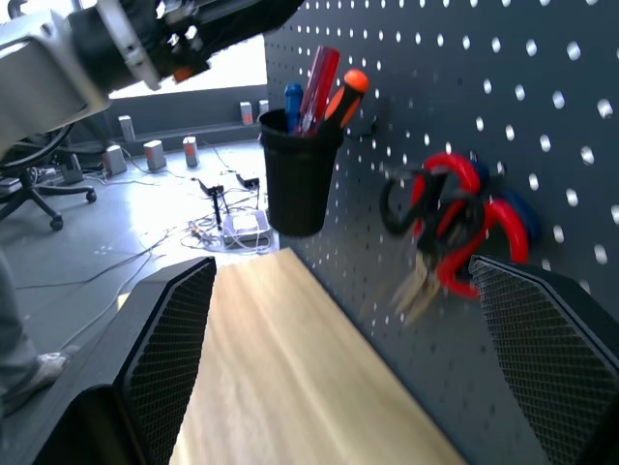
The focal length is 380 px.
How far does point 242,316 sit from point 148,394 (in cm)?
49.0

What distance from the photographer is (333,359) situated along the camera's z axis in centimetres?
46.5

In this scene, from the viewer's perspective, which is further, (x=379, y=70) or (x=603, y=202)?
(x=379, y=70)

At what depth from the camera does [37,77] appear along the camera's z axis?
21.1cm

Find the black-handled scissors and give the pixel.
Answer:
(426, 208)

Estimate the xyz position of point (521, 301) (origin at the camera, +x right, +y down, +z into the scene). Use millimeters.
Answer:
(47, 15, 83)

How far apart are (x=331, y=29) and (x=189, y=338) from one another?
375mm

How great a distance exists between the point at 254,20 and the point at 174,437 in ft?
0.770

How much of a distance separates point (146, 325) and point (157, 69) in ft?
0.689

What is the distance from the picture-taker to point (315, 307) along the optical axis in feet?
1.802

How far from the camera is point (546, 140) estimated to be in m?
0.204

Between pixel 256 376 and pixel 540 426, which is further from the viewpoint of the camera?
pixel 256 376

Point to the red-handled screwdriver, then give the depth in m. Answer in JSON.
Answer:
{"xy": [319, 81], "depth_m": 0.334}

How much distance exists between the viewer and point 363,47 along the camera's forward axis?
335mm

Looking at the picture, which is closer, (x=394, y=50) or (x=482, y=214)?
(x=482, y=214)

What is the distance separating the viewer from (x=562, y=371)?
0.070 meters

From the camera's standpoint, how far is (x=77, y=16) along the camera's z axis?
0.214 meters

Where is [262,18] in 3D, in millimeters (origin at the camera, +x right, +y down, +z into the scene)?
(-27, -133, 235)

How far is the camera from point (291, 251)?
681mm
